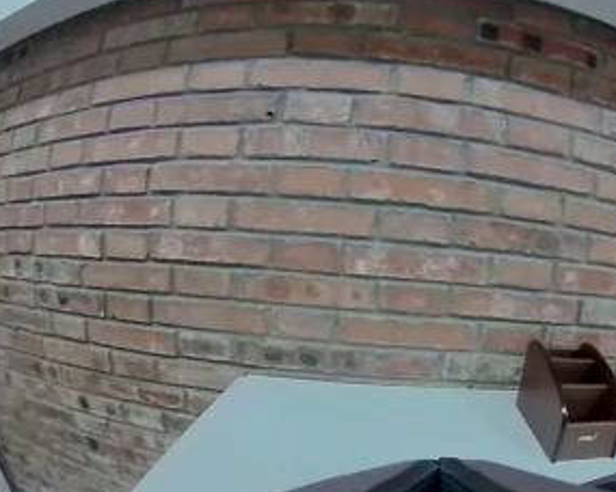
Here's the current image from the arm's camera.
Input: Estimate depth: the point at (x=253, y=333).
Output: 0.579 metres
Input: Estimate depth: the point at (x=385, y=316).
Output: 0.517 metres
Input: Estimate depth: the point at (x=284, y=333).
Output: 0.564 metres
Input: Estimate depth: the point at (x=370, y=342).
Output: 0.524 metres
Input: Estimate depth: the point at (x=165, y=272).
Output: 0.622 metres
Input: Estimate depth: the point at (x=362, y=115).
Output: 0.521 metres
Input: how far the point at (x=284, y=333) from the point at (x=567, y=145)
Output: 0.582 metres
